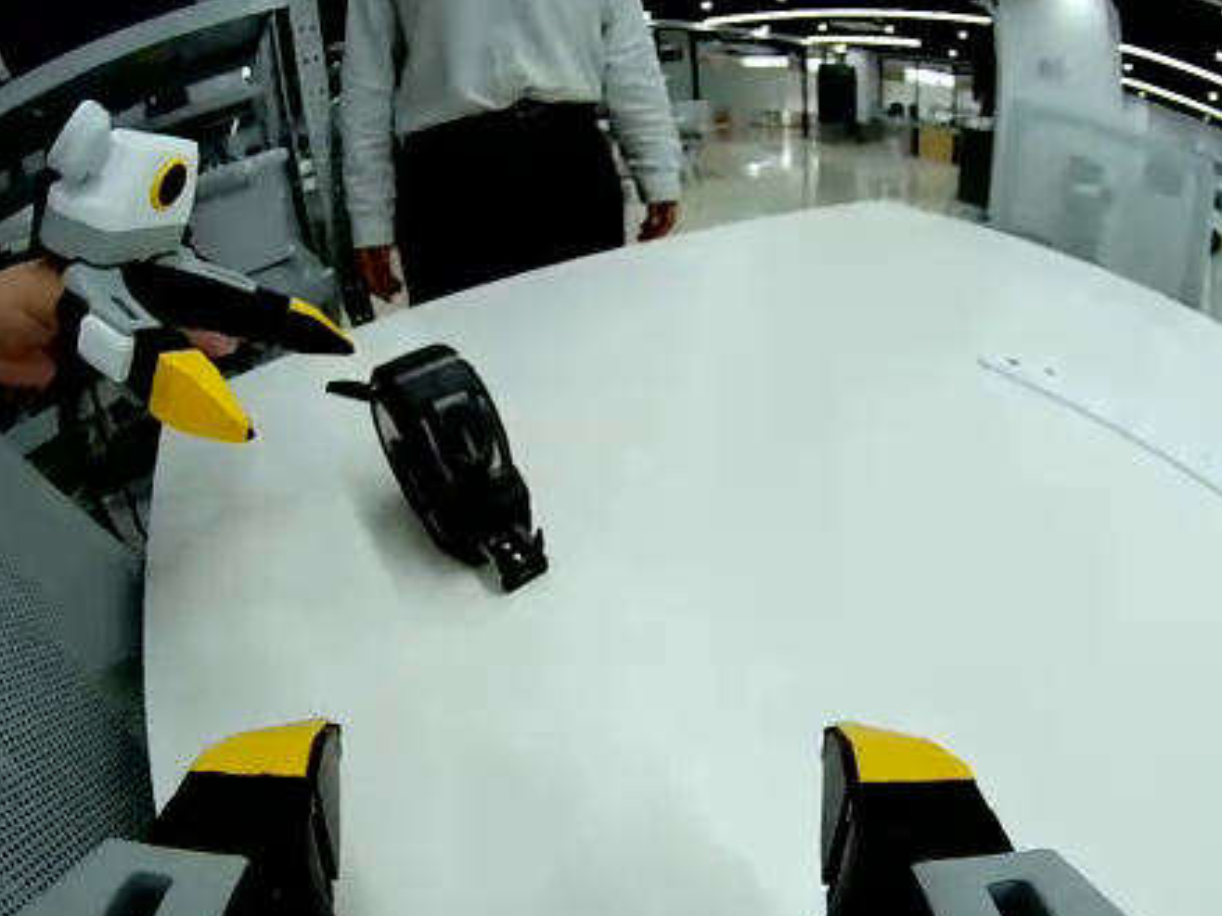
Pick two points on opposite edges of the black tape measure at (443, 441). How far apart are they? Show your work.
Real size ~ 12.2 cm
Edges: (389, 363), (538, 575)
Size in the image = sqrt((538 - 389)**2 + (575 - 363)**2) = 259 px
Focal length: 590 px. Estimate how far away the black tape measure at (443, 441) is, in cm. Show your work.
Distance from the camera = focal length * real size / size in the image = 590 * 12.2 / 259 = 27.8 cm
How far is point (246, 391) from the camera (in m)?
0.50
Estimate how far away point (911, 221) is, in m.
0.79
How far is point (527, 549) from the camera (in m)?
0.26
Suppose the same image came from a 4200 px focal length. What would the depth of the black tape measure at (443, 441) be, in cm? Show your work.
Distance from the camera = focal length * real size / size in the image = 4200 * 12.2 / 259 = 197.8 cm
